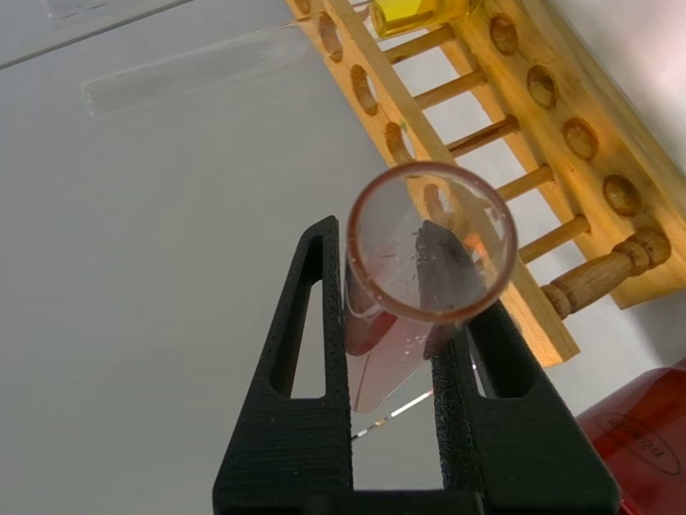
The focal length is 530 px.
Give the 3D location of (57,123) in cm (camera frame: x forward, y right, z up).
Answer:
(43.7, -24.0, 11.3)

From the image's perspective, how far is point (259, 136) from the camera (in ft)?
1.494

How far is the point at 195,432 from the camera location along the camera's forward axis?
0.376 metres

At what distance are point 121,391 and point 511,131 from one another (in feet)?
1.035

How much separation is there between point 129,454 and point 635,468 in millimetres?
319

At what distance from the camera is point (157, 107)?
1.483 feet

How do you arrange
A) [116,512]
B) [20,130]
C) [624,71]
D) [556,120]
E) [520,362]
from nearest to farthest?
1. [520,362]
2. [624,71]
3. [556,120]
4. [116,512]
5. [20,130]

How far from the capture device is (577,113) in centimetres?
22.3

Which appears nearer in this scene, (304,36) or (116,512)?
(304,36)

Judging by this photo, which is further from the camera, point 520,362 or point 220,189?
point 220,189

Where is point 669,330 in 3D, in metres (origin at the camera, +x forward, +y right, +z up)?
(0.254, 0.157, -0.035)

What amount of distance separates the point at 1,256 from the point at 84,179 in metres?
0.086

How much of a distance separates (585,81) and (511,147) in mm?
61

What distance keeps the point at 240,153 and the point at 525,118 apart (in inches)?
10.39

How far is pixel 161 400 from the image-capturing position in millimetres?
381

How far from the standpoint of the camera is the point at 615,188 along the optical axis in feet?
0.732

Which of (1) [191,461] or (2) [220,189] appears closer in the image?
(1) [191,461]

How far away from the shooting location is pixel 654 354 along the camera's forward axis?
10.68 inches

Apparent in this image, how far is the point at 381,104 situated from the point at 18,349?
331 millimetres

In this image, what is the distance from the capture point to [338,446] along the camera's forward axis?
7.5 centimetres

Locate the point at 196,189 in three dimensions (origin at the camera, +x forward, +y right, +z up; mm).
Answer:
(434, -122, 56)

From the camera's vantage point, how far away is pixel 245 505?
0.068m

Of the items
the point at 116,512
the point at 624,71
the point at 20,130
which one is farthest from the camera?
the point at 20,130
